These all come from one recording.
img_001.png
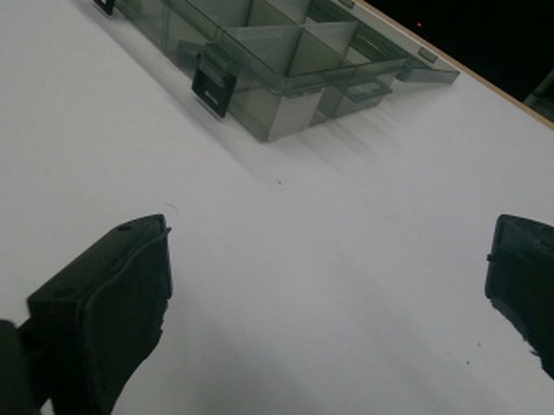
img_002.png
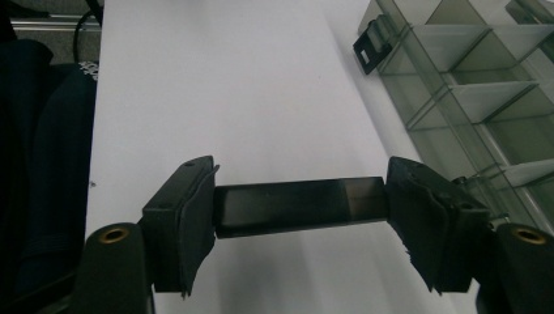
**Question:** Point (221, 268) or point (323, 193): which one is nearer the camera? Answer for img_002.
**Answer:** point (323, 193)

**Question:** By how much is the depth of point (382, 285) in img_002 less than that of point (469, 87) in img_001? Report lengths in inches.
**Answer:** 10 inches

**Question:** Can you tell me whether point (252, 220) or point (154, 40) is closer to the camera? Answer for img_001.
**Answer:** point (252, 220)

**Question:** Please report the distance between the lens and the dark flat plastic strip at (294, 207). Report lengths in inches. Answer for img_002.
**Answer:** 3 inches

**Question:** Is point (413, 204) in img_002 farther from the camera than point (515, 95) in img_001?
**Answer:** no

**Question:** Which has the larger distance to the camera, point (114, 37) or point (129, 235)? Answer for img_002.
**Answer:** point (114, 37)

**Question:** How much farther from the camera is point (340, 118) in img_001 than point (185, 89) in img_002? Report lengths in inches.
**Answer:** 3 inches

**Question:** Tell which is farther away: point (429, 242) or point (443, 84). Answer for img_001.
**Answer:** point (443, 84)

